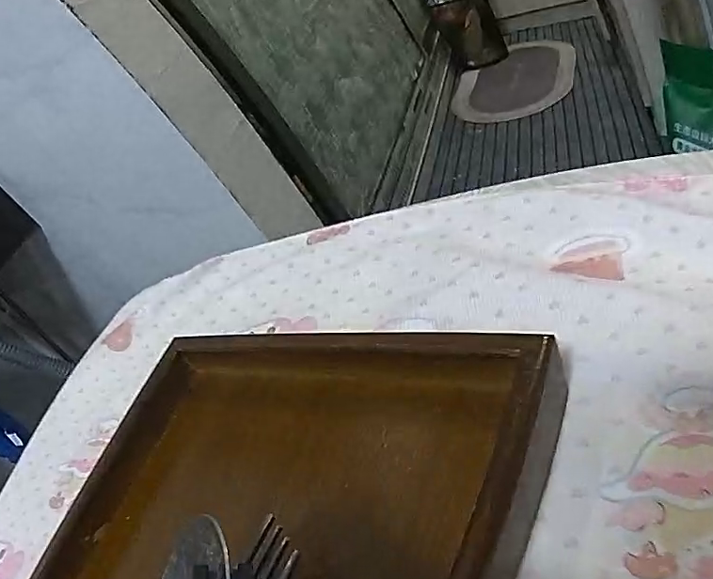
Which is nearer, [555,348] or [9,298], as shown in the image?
[555,348]

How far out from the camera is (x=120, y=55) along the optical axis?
0.65m

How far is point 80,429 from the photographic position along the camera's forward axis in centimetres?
30.7

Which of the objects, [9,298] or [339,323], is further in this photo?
[9,298]

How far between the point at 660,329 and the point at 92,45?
27.16 inches

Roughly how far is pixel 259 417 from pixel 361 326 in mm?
62

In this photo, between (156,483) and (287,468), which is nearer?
(287,468)

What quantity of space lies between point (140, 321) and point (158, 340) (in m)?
0.03

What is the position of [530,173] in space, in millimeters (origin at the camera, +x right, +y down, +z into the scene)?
(409, -281, 1288)

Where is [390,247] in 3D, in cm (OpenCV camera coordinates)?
(1.7, -2.1, 28.9)

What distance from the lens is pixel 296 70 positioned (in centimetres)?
108.0

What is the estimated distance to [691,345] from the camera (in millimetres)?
175

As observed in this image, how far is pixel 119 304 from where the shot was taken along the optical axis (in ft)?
3.48

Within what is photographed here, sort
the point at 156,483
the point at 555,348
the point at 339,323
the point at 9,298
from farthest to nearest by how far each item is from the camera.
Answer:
the point at 9,298 → the point at 339,323 → the point at 156,483 → the point at 555,348

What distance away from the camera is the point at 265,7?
3.386 feet

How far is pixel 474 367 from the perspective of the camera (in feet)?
0.60

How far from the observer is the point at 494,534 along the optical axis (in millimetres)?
135

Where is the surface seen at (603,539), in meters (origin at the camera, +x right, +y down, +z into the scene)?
(0.074, 0.065, 0.143)

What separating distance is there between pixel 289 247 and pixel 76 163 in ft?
2.02

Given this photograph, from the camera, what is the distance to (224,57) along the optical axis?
883mm

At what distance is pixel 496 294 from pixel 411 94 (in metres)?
1.47

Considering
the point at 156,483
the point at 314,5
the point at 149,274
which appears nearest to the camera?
the point at 156,483

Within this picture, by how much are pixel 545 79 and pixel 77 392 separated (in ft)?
5.37
